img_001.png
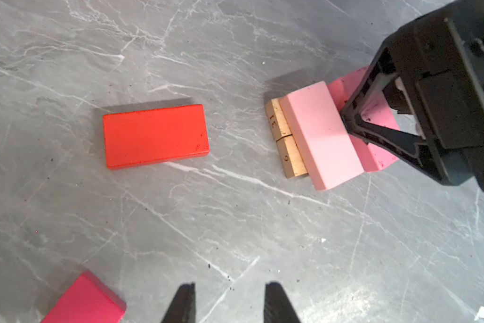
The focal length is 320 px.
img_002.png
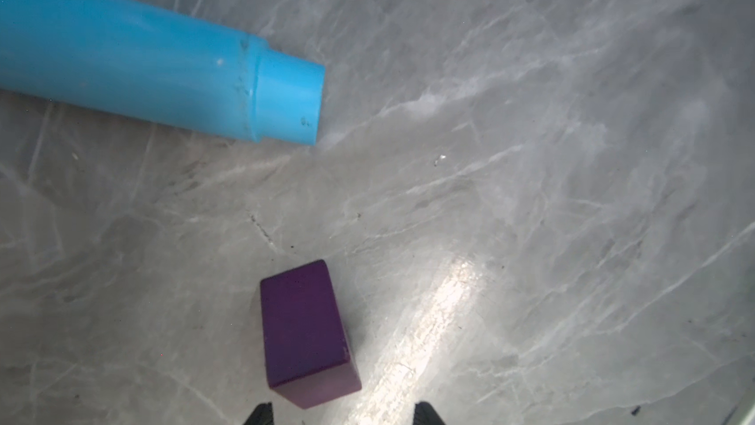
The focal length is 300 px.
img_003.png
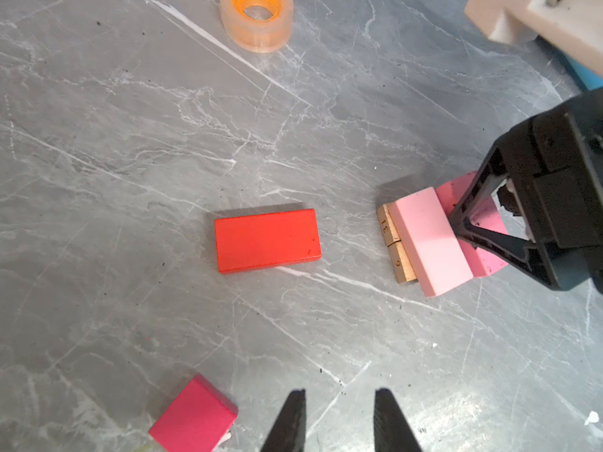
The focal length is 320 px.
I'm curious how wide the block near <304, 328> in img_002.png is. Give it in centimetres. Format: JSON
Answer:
{"answer_cm": 2.9}
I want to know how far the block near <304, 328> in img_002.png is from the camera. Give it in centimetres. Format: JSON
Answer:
{"answer_cm": 10.9}
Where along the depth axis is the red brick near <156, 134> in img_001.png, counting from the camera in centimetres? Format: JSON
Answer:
{"answer_cm": 19.0}
